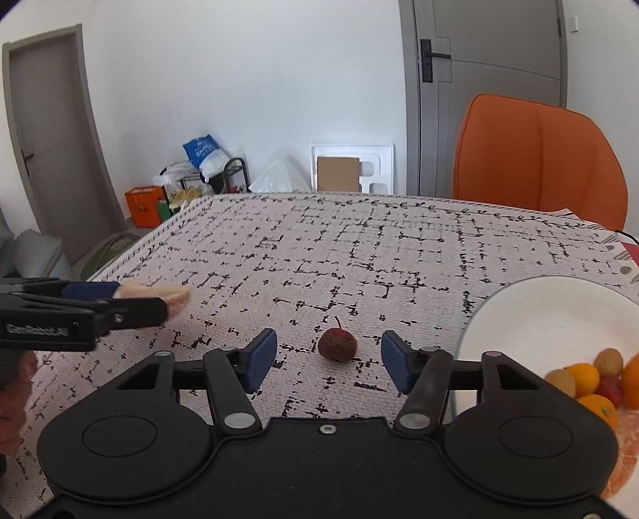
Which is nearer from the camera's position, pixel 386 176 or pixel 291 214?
pixel 291 214

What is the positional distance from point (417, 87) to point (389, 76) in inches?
5.89

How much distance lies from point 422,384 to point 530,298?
162 millimetres

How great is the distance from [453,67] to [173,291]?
156.5cm

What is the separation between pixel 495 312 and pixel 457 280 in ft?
0.259

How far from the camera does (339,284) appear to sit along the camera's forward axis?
0.856 feet

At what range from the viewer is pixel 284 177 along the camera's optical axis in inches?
62.05

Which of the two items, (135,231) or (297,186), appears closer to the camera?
(297,186)

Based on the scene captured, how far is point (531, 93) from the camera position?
42.12 inches

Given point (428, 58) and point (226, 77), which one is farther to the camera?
point (226, 77)

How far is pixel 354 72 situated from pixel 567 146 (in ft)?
3.892

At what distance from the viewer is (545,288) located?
180mm

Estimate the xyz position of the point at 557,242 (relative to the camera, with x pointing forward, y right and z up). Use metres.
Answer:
(0.275, 0.271, 0.025)

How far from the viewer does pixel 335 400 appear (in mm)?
172

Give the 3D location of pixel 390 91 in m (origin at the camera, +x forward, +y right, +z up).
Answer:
(1.335, 0.320, 0.887)

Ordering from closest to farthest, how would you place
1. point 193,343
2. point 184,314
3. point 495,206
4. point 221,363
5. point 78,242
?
point 221,363 < point 193,343 < point 184,314 < point 495,206 < point 78,242

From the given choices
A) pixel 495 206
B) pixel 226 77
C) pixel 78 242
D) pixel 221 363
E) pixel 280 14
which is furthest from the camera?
pixel 78 242

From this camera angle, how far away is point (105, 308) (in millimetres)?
129

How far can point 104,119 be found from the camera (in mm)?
1831

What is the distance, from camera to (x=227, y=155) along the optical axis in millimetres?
1813

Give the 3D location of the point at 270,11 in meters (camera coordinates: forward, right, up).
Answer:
(1.199, -0.323, 1.411)

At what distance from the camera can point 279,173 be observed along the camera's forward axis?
1586 millimetres

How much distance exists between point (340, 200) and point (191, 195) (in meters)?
1.762
